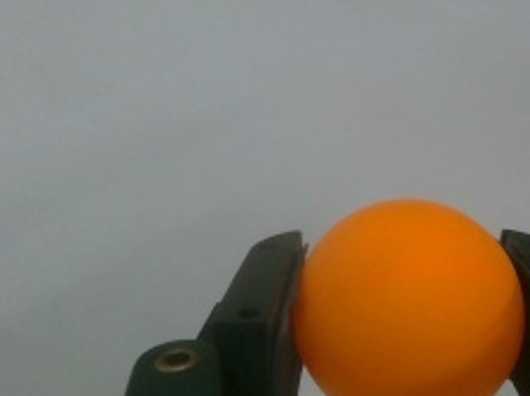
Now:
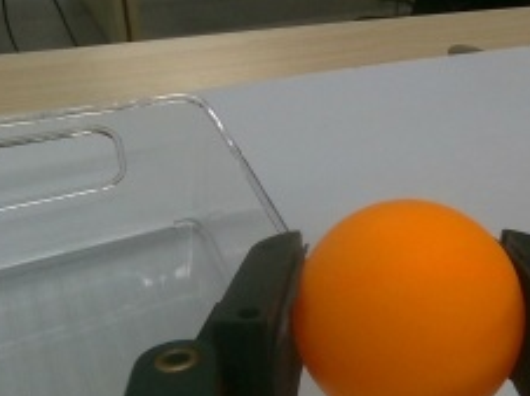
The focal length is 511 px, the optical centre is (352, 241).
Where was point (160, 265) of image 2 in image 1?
out of view
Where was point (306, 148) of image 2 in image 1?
[9, 105]
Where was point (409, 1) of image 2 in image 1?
out of view
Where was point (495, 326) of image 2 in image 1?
on the gripper
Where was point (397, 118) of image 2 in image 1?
[162, 46]
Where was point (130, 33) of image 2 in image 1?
out of view
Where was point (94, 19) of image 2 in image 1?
out of view
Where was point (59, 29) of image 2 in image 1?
out of view
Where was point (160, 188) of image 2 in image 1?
out of view
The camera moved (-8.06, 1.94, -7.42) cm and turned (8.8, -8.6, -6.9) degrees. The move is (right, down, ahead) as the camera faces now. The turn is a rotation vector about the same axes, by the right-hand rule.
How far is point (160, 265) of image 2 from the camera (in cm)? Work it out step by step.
Match in image 1: out of view, so can't triangulate
Depth: about 24.8 cm
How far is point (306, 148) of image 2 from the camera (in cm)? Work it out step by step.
Match in image 1: (9, 105)
Lens distortion: small
Without the rotation = (9, 105) rotated by (-8.8, 8.6, 6.9) degrees = (131, 162)
Shift in x = 131 - 306 = -175 px
Pixels from centre = 131 - 352 = -221 px
Depth = (focal length * move right - pixels from centre * move ahead) / shift = (511 * (-8.06) - (-221) * (-7.42)) / (-175) = (-4118.66 - 1639.82) / (-175) = -5758.48 / (-175) = 32.9 cm
